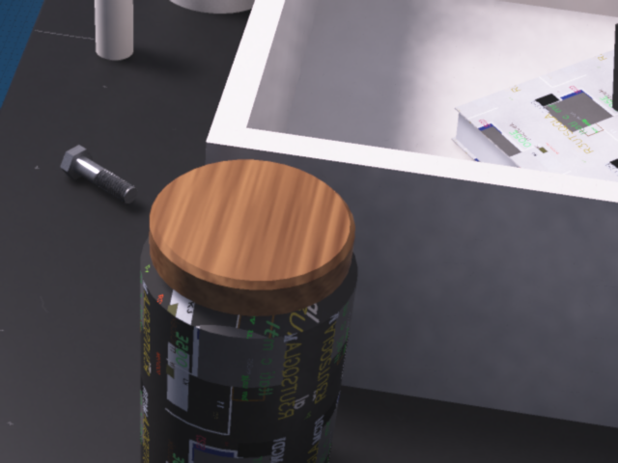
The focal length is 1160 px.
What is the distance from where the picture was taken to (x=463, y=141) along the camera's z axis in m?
0.661

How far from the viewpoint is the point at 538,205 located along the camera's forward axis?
1.456 ft

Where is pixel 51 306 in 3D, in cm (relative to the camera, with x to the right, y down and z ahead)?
(-11.9, 3.5, 54.0)

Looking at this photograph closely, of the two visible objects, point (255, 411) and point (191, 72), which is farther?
point (191, 72)

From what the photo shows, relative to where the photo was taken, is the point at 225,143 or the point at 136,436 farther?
the point at 136,436

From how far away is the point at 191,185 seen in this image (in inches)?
15.51

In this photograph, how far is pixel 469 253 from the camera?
462 millimetres

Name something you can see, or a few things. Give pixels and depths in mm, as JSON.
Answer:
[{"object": "jar", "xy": [244, 315], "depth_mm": 368}]

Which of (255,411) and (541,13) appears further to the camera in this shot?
(541,13)

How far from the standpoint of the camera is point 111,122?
66.0 centimetres

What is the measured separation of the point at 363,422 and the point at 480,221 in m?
0.108

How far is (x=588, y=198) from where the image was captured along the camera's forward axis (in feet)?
1.440

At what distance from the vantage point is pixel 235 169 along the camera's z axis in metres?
0.403

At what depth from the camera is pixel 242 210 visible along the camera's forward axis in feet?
1.265

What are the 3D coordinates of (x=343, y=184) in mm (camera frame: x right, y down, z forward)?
(13, -18, 449)

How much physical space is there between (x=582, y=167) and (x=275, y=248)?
29.1 centimetres

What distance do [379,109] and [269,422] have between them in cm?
33.0

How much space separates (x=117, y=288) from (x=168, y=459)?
0.151 m
